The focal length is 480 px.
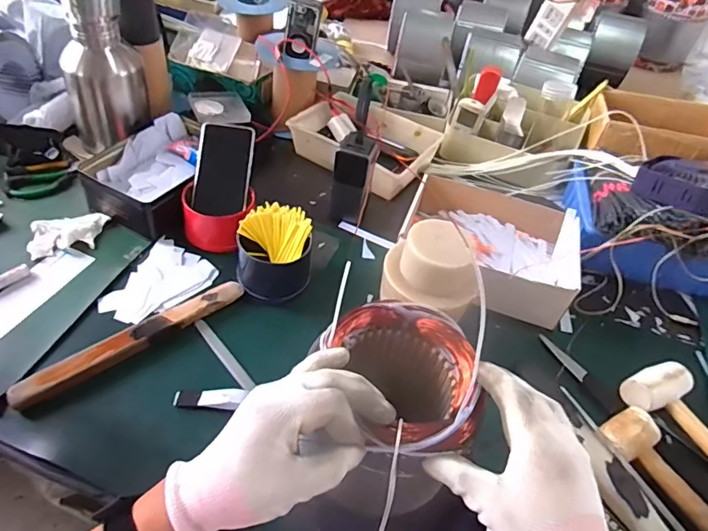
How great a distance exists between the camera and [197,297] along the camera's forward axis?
2.023 feet

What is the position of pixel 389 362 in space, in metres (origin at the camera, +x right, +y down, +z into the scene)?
(0.032, 0.091, 0.458)

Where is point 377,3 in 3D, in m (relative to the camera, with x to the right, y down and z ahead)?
(0.065, -0.746, 1.402)

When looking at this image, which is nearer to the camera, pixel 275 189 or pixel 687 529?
pixel 687 529

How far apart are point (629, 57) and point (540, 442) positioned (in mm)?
1164

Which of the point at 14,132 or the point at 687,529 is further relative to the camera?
the point at 14,132

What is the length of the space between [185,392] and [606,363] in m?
0.53

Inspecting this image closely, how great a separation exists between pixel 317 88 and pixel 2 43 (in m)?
0.52

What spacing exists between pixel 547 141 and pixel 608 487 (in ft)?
1.99

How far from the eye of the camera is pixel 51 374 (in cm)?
51.5

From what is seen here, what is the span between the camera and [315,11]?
847mm

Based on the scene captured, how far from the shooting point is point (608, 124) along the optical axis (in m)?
0.84

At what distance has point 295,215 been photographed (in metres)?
0.66

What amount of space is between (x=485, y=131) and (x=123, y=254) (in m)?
0.68

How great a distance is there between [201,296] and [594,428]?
488 mm

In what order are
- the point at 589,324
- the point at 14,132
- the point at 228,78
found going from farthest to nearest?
the point at 228,78, the point at 14,132, the point at 589,324

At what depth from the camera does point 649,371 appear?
60.6 centimetres

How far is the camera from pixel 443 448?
1.169 feet

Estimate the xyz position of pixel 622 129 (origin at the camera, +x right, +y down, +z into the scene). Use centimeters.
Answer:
(44.6, -22.6, 83.4)

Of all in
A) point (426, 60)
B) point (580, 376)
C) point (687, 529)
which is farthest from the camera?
point (426, 60)

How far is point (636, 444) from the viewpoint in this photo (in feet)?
1.74

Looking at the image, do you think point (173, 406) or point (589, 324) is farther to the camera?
point (589, 324)

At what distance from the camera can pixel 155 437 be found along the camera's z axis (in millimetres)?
510
